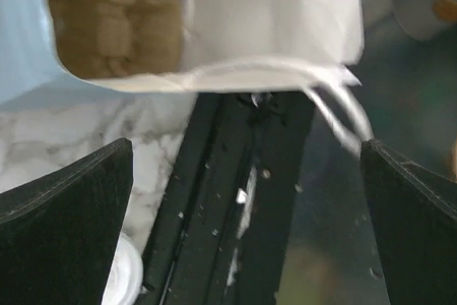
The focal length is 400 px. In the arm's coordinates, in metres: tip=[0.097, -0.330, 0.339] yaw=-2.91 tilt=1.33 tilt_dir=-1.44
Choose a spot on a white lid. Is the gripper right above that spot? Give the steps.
White lid: pixel (120, 294)
Spot straight below the gripper: (138, 234)
Gap right in the picture ≈ -0.011 m
Gap up in the picture ≈ -0.057 m
Picture right, in the arm's axes = (cos(yaw), sin(yaw)) = (cos(-2.91), sin(-2.91)) = (-0.973, -0.230)
Picture up, in the arm's axes = (-sin(yaw), cos(yaw)) = (0.230, -0.973)
Move = gap right × picture right + gap up × picture up = -0.011 × (-0.973, -0.230) + (-0.057) × (0.230, -0.973) = (-0.002, 0.058) m
Goal = tip + move = (0.097, -0.330) + (-0.002, 0.058) = (0.095, -0.272) m
Length of the move = √((-0.002)² + 0.058²) = 0.058 m
Lined up (within 0.02 m)? 0.058 ≥ 0.02, so no
